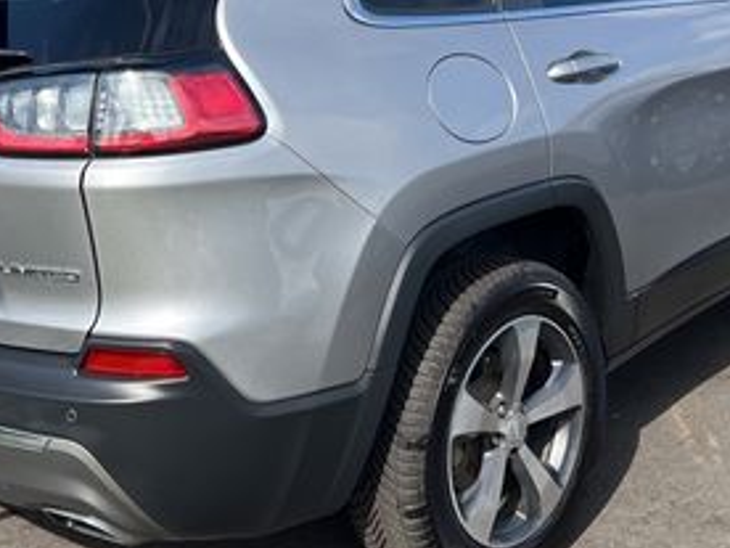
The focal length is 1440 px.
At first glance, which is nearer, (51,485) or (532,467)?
(51,485)

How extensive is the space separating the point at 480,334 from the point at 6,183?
108cm

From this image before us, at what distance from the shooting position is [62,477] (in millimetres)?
2872

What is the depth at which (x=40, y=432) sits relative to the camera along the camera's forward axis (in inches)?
112

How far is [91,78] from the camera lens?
2710 millimetres

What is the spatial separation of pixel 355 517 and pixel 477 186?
793mm

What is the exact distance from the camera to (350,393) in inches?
115

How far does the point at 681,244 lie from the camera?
389 cm

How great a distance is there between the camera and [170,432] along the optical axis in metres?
2.76

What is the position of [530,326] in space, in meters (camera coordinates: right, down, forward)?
(0.39, 0.12, 3.37)

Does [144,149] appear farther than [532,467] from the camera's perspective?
No

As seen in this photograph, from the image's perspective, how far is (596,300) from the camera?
3.66 metres

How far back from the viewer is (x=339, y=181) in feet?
9.26

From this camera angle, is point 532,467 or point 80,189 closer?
point 80,189

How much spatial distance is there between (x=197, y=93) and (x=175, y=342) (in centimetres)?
47

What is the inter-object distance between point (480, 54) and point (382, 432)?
866 millimetres

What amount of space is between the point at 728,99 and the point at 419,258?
4.68 ft

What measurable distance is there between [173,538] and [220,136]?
851 mm

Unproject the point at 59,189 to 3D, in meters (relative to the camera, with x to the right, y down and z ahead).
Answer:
(-0.57, -0.16, 2.69)

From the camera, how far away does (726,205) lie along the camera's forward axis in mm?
4062

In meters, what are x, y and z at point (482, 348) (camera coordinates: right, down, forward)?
(0.26, 0.17, 3.23)
